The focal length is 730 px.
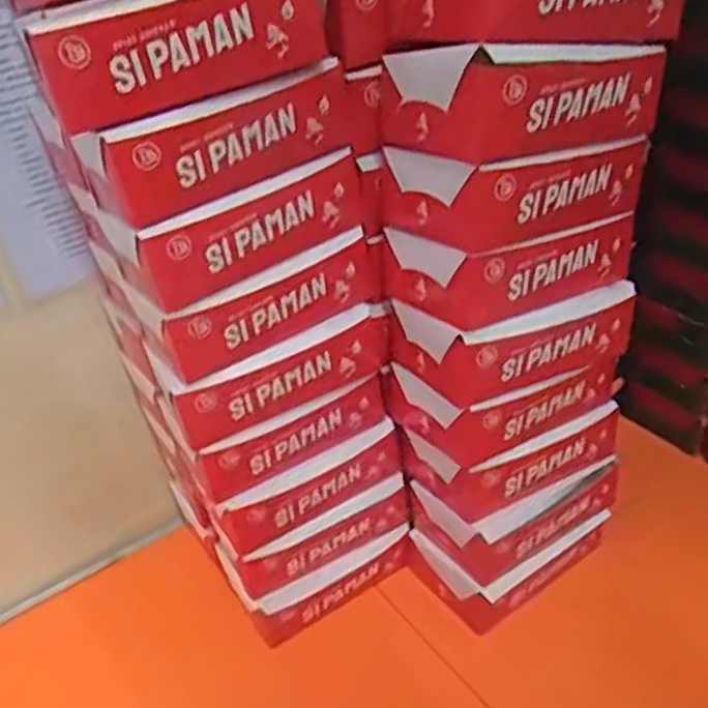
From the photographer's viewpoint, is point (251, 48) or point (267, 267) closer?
point (251, 48)

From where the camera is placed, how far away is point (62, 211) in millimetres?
671

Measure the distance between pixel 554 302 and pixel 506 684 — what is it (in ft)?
1.60

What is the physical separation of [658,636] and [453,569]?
27.1cm

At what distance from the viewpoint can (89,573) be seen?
0.84 m

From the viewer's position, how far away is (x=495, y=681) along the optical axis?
2.719 feet

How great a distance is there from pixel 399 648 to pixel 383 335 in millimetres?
319

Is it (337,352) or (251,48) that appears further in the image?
(337,352)

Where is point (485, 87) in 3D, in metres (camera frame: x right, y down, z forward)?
(0.082, -0.166, 0.452)

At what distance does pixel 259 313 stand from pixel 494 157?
0.21m

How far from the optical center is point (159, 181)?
47.5cm

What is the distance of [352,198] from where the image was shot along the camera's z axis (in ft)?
1.86

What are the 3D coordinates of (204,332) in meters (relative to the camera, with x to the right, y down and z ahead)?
(-0.111, -0.016, 0.540)

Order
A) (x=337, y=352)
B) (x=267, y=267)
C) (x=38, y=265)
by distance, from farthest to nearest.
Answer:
(x=38, y=265)
(x=337, y=352)
(x=267, y=267)

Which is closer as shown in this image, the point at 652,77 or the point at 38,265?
the point at 652,77

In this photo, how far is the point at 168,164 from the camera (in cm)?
47.2

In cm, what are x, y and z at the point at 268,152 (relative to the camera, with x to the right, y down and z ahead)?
(-5.9, -14.0, 50.6)

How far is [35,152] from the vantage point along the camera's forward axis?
0.64 metres

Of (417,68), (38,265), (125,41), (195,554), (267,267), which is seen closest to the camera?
(125,41)

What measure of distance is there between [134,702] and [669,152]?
0.75 metres

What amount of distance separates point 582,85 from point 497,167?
0.08 m

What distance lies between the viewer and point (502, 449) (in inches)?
24.56

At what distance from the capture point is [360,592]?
0.76 meters
